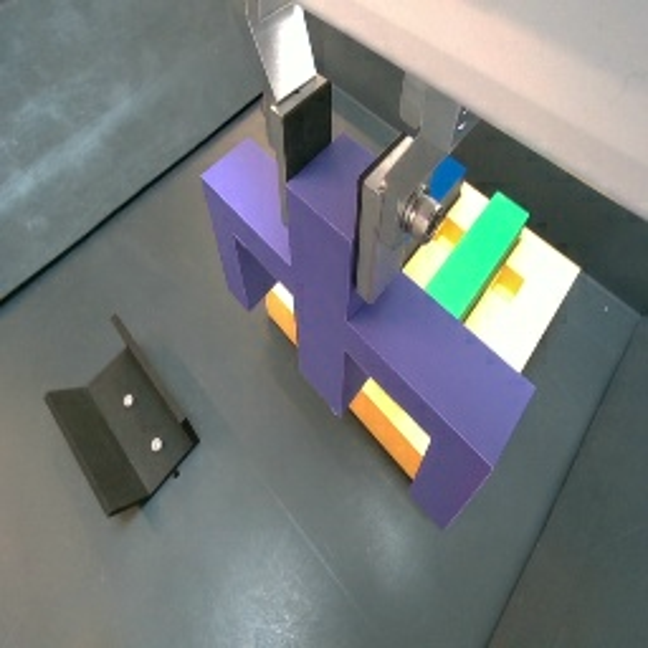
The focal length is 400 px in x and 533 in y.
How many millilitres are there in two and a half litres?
There are 2,500 millilitres in two and a half litres.

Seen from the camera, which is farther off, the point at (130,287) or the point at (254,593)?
The point at (130,287)

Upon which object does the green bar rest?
The pale yellow base

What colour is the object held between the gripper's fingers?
Purple

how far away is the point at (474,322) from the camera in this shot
About 375 mm

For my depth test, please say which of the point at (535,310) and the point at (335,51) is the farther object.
The point at (335,51)

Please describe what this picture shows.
A robotic gripper holds a large block with several prongs above a grey surface, with a pale yellow base bearing a bar behind it and a black angled bracket lying to the left.

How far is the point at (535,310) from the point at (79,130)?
About 546 mm

